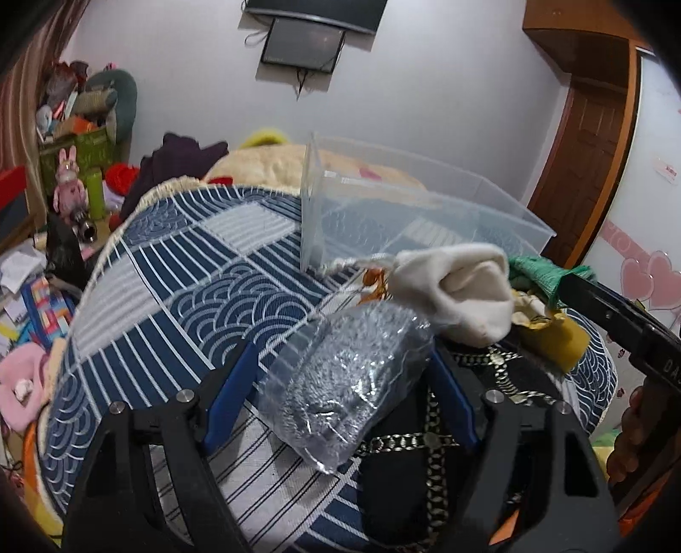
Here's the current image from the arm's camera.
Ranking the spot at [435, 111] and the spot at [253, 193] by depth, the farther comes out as the spot at [435, 111].
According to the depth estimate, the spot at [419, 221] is 7 inches from the camera.
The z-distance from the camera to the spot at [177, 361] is 5 inches.
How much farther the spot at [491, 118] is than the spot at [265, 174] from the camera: 31 inches.
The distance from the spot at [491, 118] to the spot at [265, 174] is 68 inches.
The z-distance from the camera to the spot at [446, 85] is 49 inches.
